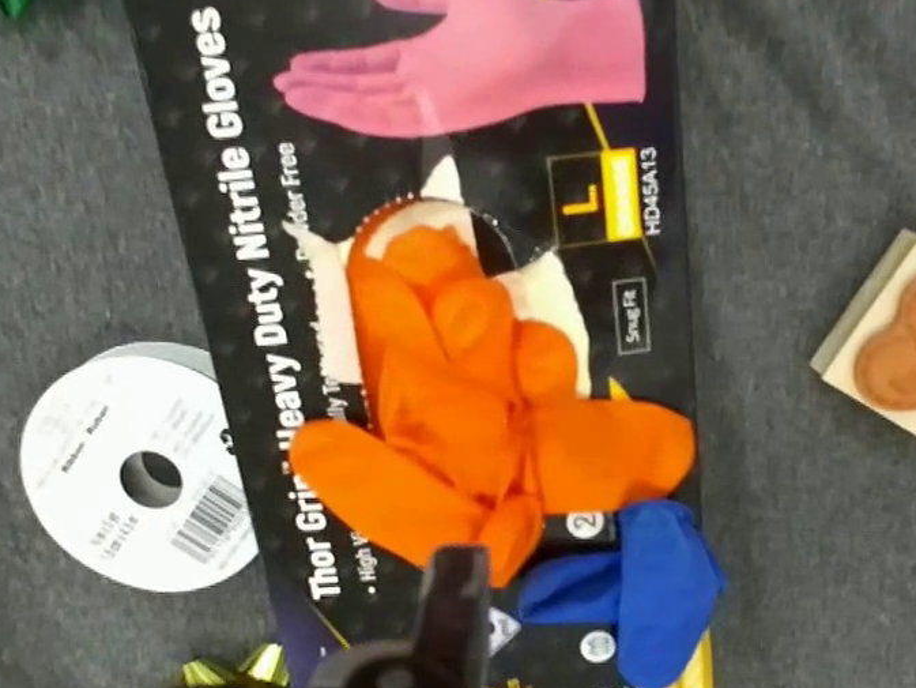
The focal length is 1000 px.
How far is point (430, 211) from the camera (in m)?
0.249
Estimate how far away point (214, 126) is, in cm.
24.4
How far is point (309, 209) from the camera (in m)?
0.250
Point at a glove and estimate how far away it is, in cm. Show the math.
Position in the image: (520, 51)
Opposite edges: (290, 61), (644, 61)
Span in pixels = 644 - 290 = 354 px
Real span ≈ 8.4 cm
Distance = focal length * real span / span in pixels = 1000 * 8.4 / 354 = 23.7 cm
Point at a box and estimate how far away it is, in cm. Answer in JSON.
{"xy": [351, 98], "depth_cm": 24.1}
